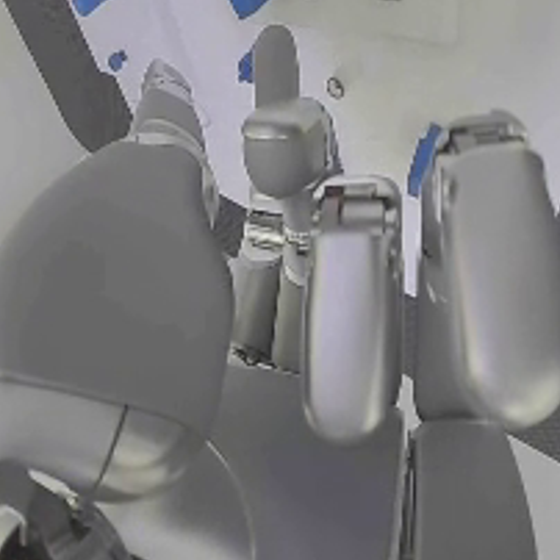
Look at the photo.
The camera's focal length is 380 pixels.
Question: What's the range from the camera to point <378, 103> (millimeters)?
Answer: 172 mm

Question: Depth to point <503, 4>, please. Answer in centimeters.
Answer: 10.5 cm

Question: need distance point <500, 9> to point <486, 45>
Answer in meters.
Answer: 0.014 m

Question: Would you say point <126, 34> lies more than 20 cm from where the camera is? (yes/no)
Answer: yes

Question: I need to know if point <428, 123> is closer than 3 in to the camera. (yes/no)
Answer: no

